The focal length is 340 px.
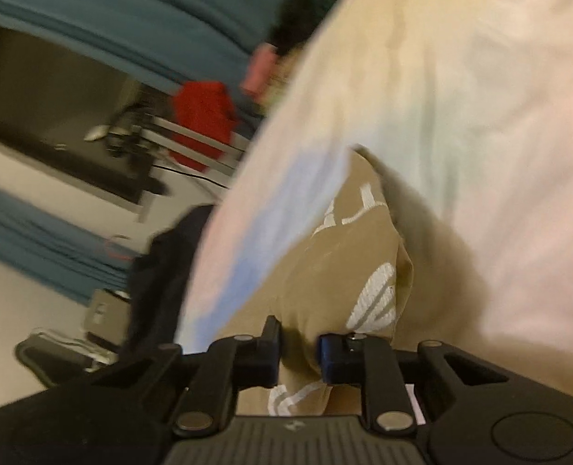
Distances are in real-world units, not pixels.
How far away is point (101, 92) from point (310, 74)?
1.600 meters

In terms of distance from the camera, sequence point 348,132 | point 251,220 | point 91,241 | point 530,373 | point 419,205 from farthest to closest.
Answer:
point 91,241 > point 251,220 > point 348,132 > point 419,205 > point 530,373

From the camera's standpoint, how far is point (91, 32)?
3.954 feet

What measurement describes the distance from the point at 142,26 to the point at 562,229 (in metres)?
1.654

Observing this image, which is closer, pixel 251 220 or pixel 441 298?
pixel 441 298

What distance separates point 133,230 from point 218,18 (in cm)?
124.6

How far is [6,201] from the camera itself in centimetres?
154.8

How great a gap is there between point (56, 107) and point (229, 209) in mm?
1663

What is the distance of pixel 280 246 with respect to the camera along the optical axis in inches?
14.87

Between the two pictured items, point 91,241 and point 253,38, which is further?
point 91,241

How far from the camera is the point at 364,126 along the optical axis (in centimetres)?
32.0

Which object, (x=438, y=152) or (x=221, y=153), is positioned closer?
(x=438, y=152)

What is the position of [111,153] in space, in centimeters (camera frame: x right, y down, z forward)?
(-56.1, -25.4, 98.0)

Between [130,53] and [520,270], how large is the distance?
1.654 m

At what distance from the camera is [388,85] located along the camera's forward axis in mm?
310

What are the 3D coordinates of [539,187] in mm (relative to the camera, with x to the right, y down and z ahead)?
(118, -22, 128)

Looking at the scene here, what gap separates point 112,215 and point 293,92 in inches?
63.44

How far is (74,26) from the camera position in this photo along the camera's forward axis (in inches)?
46.10

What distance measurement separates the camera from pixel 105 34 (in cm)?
121.8

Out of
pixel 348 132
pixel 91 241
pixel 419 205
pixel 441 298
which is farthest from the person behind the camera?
pixel 91 241

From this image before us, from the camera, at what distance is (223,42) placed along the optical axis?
52.44 inches

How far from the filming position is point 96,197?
5.698 ft

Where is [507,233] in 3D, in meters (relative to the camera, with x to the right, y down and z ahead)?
(0.107, 0.000, 0.142)
